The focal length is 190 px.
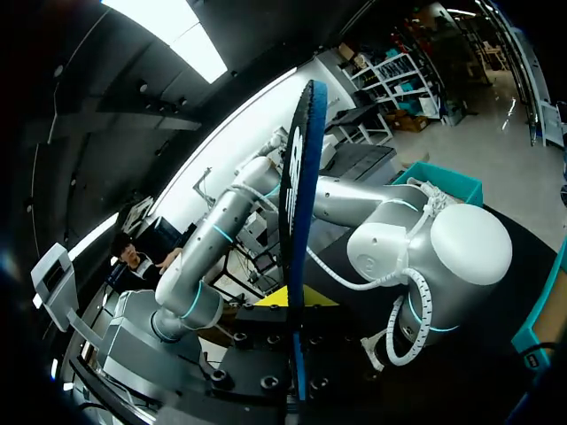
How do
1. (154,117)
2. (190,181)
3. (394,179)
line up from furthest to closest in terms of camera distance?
(190,181), (154,117), (394,179)

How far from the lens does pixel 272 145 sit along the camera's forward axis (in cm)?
154.2

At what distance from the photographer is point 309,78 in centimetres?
382.3

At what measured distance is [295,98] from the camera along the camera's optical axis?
13.118 ft

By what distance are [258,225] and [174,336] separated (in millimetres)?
2417

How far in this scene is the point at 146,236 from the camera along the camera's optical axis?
1.839 meters

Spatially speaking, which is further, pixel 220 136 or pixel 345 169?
pixel 220 136

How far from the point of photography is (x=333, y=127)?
13.762 feet

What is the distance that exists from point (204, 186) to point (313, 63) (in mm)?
4389

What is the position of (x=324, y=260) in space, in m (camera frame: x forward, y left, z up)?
(0.913, -0.136, -0.215)

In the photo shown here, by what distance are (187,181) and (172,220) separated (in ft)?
4.574

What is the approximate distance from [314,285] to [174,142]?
5.078 meters

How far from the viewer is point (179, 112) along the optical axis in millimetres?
2764

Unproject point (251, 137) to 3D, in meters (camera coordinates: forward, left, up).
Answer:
(4.248, 1.157, 2.004)

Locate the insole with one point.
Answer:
[298, 221]

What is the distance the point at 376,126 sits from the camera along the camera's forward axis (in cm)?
346.2

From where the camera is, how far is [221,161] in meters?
4.361

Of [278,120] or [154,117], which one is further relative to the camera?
[278,120]
